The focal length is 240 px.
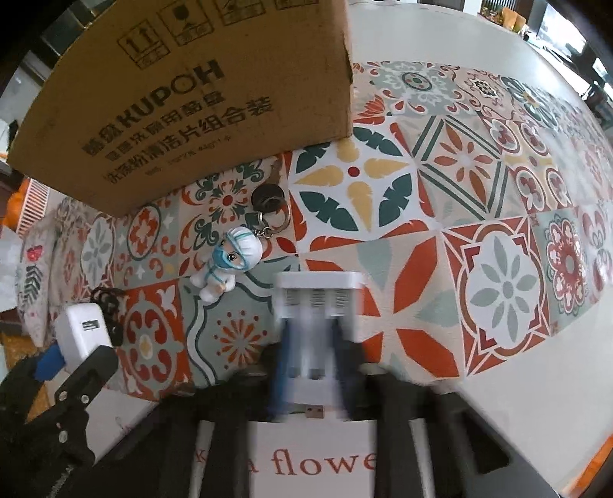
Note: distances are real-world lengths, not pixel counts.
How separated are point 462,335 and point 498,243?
6.9 centimetres

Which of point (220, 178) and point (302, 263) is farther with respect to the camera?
point (220, 178)

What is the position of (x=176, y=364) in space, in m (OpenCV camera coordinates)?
(-0.100, 0.075, 0.145)

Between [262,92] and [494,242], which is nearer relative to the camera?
[262,92]

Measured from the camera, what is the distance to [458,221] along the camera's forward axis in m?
0.133

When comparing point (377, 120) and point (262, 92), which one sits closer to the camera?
point (262, 92)

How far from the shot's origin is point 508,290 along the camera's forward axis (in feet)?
0.388

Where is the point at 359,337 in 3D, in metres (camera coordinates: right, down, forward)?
(0.029, 0.043, 0.131)

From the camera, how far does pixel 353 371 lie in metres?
0.082

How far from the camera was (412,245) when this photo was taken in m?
0.135

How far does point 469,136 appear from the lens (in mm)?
141

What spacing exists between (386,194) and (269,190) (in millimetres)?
78

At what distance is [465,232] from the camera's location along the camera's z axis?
13.1 centimetres

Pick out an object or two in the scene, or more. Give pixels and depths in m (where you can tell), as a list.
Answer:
- small masked-figure keychain (230, 264): 0.127 m
- white battery charger (318, 303): 0.124 m
- box (184, 96): 0.085 m
- adapter (82, 333)

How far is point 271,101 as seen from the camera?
10.5 centimetres

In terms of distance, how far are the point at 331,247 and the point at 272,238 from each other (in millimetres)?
39

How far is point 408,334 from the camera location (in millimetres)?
126

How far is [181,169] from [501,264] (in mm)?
236
